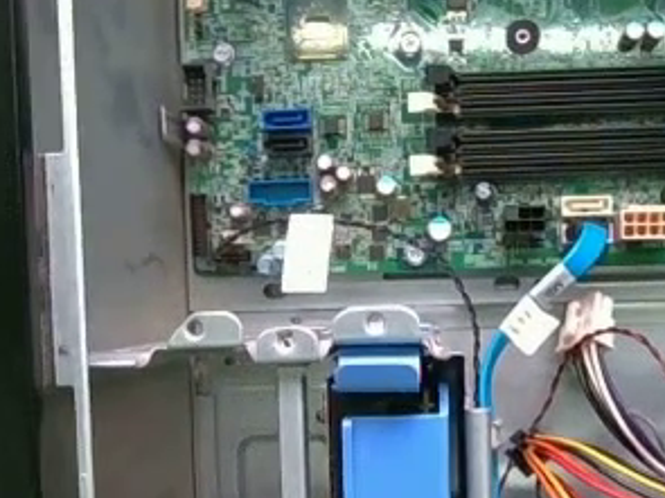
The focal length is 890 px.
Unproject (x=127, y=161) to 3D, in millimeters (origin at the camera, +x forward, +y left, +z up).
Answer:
(281, 62, 26)

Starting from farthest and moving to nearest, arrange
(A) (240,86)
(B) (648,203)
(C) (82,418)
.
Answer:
(A) (240,86), (B) (648,203), (C) (82,418)

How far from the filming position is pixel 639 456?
0.939 ft

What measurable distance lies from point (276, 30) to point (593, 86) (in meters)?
0.114

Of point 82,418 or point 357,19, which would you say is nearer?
point 82,418

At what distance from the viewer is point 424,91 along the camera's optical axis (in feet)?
1.050

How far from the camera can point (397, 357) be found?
174mm

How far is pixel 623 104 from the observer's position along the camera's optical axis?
0.307 meters

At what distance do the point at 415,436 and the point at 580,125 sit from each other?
17.2 centimetres

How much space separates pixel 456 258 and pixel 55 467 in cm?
17.8

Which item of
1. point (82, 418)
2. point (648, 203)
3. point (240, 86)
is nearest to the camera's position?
point (82, 418)

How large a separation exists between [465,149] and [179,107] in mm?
103

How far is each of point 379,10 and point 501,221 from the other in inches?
3.42

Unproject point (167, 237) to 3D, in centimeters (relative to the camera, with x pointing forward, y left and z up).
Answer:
(31.3, 5.6, 0.3)

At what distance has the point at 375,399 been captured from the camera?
0.581ft

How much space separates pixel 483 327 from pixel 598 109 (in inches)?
3.38

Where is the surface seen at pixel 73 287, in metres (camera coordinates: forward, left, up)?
(0.175, 0.050, -0.008)

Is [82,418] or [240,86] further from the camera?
[240,86]

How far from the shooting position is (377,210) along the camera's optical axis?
1.049 feet

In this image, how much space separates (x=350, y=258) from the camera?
1.051 ft

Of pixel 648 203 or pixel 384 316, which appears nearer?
pixel 384 316

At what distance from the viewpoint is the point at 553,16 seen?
317 mm

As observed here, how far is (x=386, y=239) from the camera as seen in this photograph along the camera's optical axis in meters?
0.319
